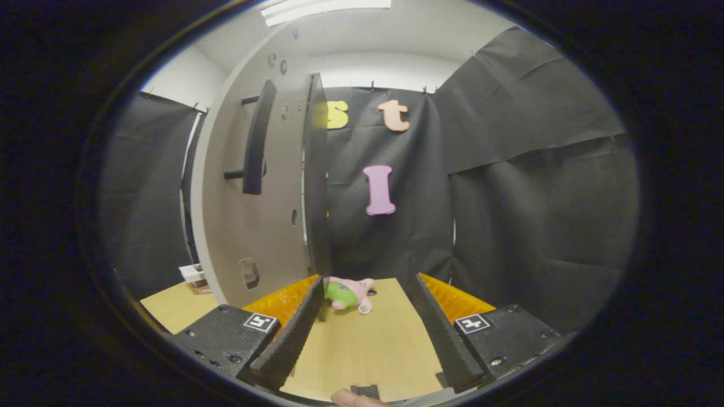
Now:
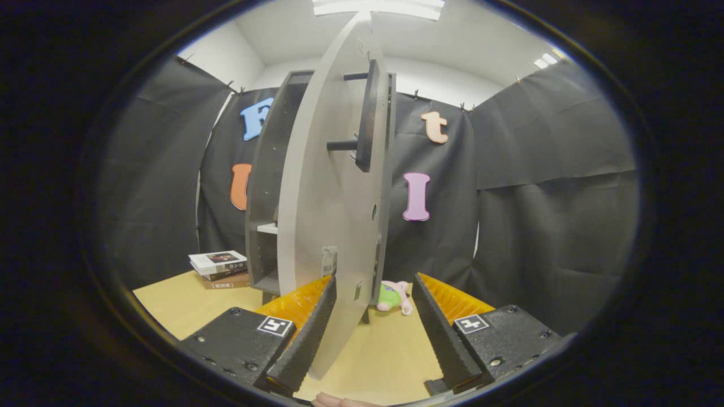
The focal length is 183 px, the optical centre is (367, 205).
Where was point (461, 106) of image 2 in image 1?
[423, 90]
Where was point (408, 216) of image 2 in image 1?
[371, 210]
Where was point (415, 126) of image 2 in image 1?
[372, 118]
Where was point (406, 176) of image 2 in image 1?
[365, 170]
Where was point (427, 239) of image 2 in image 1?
[399, 232]
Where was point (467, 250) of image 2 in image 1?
[445, 240]
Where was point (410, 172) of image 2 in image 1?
[370, 166]
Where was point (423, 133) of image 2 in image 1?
[382, 124]
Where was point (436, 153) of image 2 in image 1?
[398, 142]
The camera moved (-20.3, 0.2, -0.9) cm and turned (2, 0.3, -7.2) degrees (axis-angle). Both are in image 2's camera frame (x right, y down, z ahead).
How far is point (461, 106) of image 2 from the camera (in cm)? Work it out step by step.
Same point in image 1: (423, 90)
Lens distortion: too large to triangulate
Estimated depth ~ 104.8 cm
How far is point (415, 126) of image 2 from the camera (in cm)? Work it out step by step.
Same point in image 1: (372, 118)
Lens distortion: too large to triangulate
Estimated depth ~ 101.0 cm
